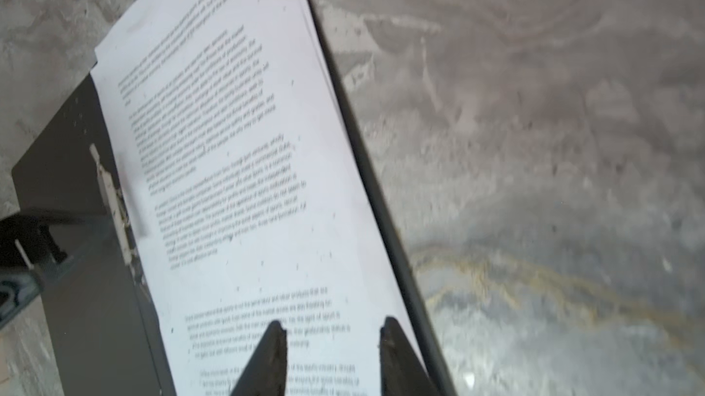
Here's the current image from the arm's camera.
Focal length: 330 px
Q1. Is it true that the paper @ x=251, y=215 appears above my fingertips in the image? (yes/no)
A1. yes

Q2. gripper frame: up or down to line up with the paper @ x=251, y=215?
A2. down

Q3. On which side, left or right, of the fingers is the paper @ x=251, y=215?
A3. left

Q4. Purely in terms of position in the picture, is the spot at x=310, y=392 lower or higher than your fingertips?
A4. lower

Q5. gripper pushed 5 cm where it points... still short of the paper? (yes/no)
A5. yes

